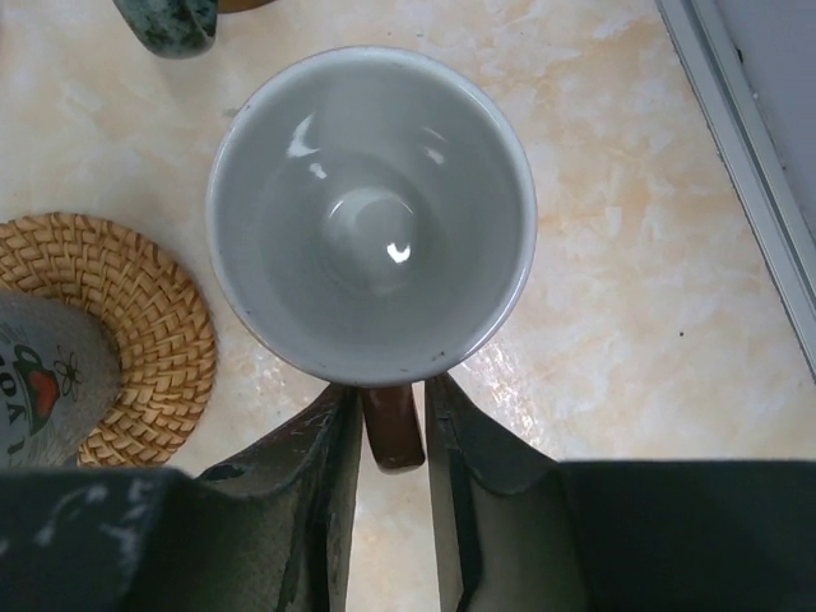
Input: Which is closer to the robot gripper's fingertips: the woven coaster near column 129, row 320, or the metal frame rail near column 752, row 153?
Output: The woven coaster
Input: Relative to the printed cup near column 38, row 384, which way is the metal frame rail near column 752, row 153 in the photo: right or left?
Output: Right
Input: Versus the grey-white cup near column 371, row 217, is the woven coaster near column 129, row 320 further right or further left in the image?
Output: Left
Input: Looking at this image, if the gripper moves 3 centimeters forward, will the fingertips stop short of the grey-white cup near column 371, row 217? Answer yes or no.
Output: No
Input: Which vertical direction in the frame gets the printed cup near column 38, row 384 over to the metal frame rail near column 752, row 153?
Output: Up
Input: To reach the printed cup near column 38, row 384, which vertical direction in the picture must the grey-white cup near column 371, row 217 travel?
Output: Down
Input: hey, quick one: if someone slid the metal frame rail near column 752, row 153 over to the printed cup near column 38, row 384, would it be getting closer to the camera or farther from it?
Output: Closer
